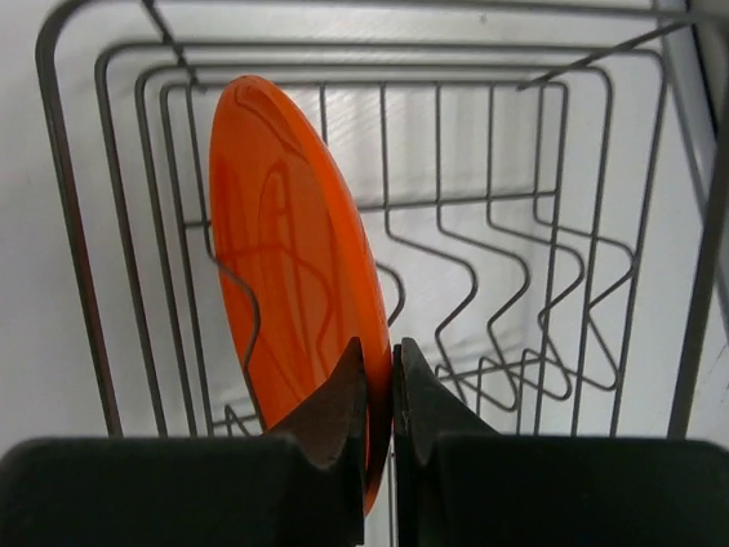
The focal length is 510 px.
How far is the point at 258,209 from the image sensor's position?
0.663ft

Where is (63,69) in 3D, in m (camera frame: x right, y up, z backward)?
(-0.133, 0.091, -0.227)

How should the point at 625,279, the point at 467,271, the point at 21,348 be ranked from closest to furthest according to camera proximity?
the point at 21,348, the point at 467,271, the point at 625,279

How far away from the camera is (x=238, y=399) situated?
0.295 metres

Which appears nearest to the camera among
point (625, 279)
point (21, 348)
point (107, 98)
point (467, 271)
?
point (107, 98)

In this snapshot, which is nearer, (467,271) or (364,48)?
(364,48)

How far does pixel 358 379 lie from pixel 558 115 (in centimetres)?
25.5

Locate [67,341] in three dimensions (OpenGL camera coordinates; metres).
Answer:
(-0.150, -0.034, -0.260)

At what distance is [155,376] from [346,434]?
22.6 centimetres

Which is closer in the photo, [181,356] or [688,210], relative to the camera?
[181,356]

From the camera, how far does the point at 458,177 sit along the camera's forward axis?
29.3 cm

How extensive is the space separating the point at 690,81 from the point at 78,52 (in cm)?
38.4

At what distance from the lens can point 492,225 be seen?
30.7cm

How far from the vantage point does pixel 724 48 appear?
0.337 m

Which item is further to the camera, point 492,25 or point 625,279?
point 625,279

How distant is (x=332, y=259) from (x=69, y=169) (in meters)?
0.150

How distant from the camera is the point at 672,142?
13.05 inches

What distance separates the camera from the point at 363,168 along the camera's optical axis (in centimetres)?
27.5

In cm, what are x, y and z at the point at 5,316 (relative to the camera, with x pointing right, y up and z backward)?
(-17.3, -2.1, -24.9)

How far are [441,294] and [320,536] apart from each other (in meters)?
0.263

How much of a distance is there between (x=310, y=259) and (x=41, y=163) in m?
0.148

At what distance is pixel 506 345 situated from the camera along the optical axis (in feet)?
1.104

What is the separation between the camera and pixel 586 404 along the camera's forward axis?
14.81 inches
